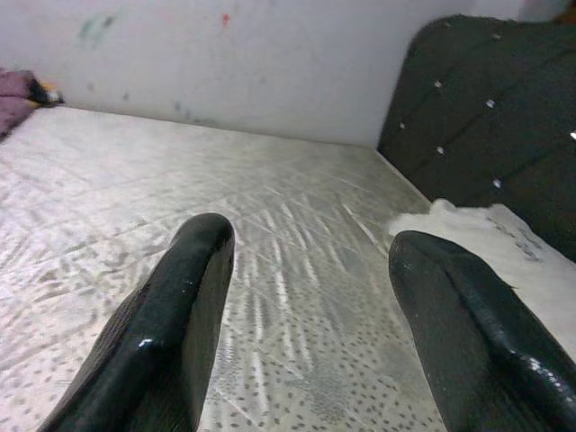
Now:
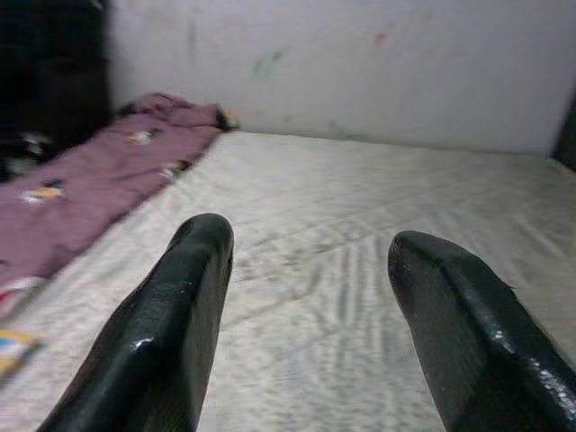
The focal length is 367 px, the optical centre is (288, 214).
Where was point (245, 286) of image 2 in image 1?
[51, 303]
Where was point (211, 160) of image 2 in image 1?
[19, 142]
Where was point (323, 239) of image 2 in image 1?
[155, 239]
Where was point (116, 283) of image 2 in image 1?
out of view
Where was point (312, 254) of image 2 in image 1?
[141, 256]
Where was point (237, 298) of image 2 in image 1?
[38, 320]
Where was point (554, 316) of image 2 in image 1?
[367, 299]
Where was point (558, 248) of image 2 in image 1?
[375, 235]
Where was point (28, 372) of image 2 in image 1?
out of view
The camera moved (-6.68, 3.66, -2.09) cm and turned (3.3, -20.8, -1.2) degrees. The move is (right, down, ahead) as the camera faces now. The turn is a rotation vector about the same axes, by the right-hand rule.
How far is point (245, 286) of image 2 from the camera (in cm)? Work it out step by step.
In image 1: (51, 303)
Lens distortion: small
Corrected for the turn = (51, 303) rotated by (-3.3, 20.8, 1.2) degrees = (206, 308)
Disparity in x = 206 - 245 = -39 px
Pixels from centre = 206 - 288 = -82 px
Depth = (focal length * move right - pixels from centre * move ahead) / disparity = (367 * (-6.68) - (-82) * (-2.09)) / (-39) = (-2451.56 - 171.38) / (-39) = -2622.94 / (-39) = 67.3 cm
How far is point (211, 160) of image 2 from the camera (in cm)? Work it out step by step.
In image 1: (19, 142)
Lens distortion: small
Corrected for the turn = (19, 142) rotated by (-3.3, 20.8, 1.2) degrees = (189, 170)
Disparity in x = 189 - 211 = -22 px
Pixels from centre = 189 - 288 = -99 px
Depth = (focal length * move right - pixels from centre * move ahead) / disparity = (367 * (-6.68) - (-99) * (-2.09)) / (-22) = (-2451.56 - 206.91) / (-22) = -2658.47 / (-22) = 120.8 cm
